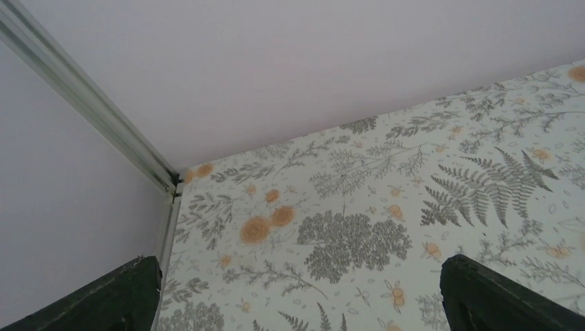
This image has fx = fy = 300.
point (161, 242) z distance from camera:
44.7 centimeters.
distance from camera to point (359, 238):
34.3 centimeters.
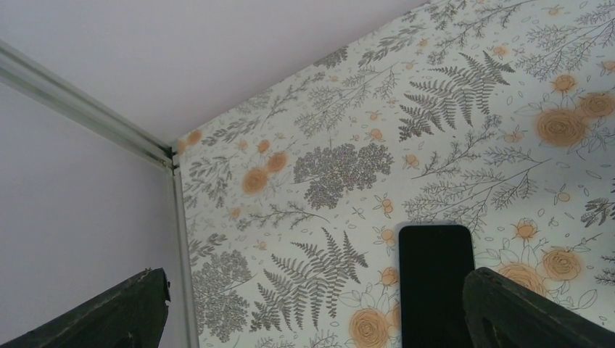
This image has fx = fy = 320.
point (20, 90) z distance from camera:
36.6 centimeters.
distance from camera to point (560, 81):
34.4 centimeters.
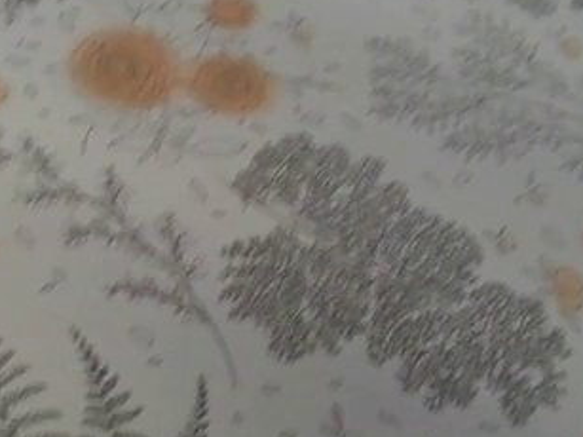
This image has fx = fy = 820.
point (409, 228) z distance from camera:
30.0 centimeters.
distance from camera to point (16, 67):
29.3 centimeters.
